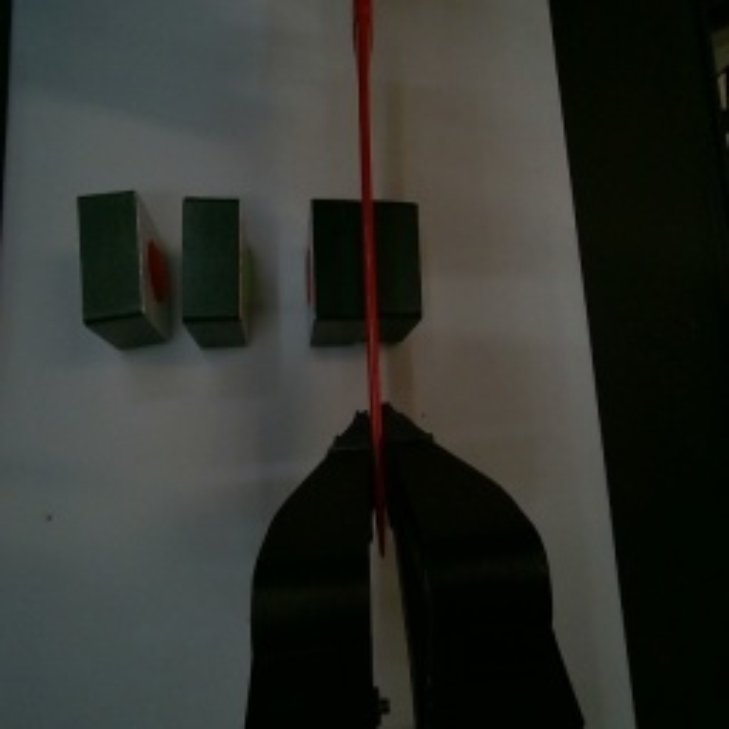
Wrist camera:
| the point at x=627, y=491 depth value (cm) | 18 |
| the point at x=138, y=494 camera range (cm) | 16 |
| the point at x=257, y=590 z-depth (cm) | 7 |
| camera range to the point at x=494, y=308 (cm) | 19 |
